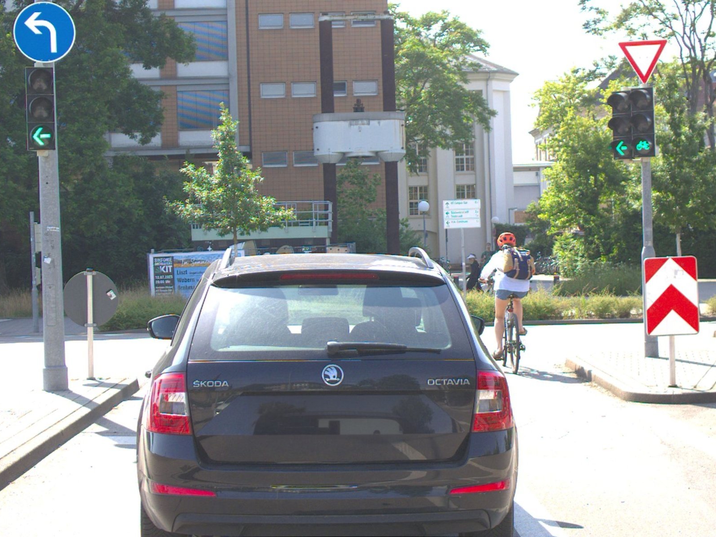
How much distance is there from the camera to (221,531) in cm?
623

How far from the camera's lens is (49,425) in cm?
1209

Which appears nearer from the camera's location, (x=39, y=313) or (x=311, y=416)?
(x=311, y=416)

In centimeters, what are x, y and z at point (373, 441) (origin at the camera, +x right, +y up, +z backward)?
(7, -70, -627)

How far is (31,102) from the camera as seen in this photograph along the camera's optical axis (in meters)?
54.4

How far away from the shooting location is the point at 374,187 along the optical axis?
69067 millimetres

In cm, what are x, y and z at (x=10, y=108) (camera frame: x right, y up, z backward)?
(-1239, 568, -5451)

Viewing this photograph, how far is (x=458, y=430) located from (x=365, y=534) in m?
0.56

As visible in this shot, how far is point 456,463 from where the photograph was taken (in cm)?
633

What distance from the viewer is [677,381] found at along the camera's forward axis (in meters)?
15.4

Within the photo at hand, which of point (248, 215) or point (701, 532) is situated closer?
point (701, 532)

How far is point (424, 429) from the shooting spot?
6.32m

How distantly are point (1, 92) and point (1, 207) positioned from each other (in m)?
7.03

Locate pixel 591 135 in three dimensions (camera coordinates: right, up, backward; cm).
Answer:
(1174, 664, -7709)

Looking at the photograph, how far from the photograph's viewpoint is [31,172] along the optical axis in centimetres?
5303

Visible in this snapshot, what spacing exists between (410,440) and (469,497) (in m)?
0.35

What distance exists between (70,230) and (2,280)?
5430 millimetres

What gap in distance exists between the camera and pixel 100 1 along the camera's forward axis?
53.8 meters

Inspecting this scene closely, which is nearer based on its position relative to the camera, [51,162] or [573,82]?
[51,162]

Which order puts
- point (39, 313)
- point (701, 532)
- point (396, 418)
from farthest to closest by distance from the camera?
point (39, 313) → point (701, 532) → point (396, 418)

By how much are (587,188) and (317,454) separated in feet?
244

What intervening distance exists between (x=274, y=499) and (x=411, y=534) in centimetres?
59

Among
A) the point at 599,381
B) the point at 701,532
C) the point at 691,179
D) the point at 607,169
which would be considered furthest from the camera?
the point at 607,169
